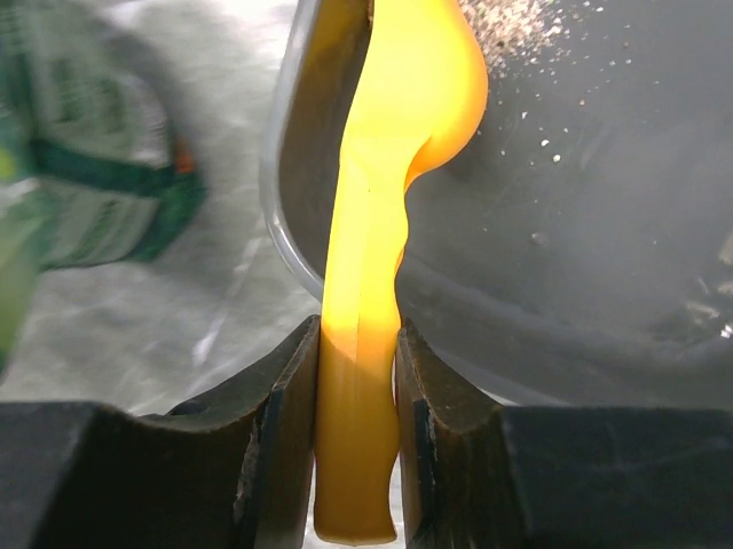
Question: Distance from the surface at (40, 46) to the surface at (541, 188)? Tell me briefly.
Answer: The estimated distance from the surface at (40, 46) to the surface at (541, 188) is 21.1 cm.

Question: What depth does the camera see the surface at (40, 46) at? Tell me briefly.
Answer: Looking through the camera, the surface at (40, 46) is about 15.4 cm away.

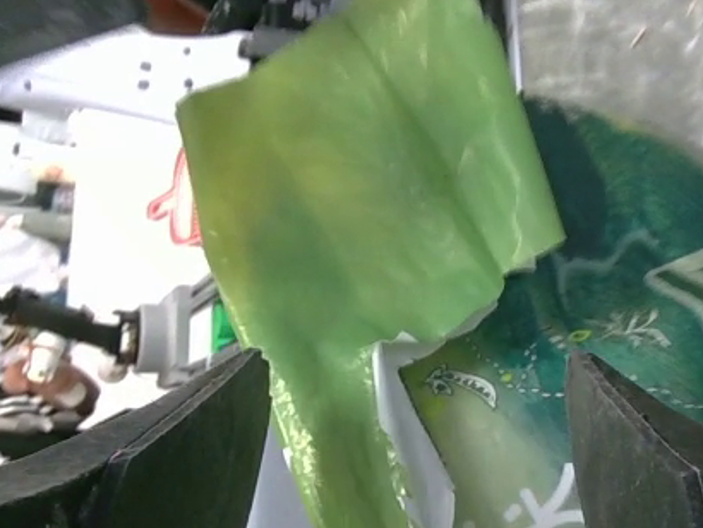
Question: Distance from the surface at (431, 225) to the surface at (79, 352)? Tell me briefly.
Answer: The estimated distance from the surface at (431, 225) to the surface at (79, 352) is 99.9 cm.

Question: What depth does the camera see the surface at (475, 444) at? Tell me briefly.
Answer: Looking through the camera, the surface at (475, 444) is about 16.6 cm away.

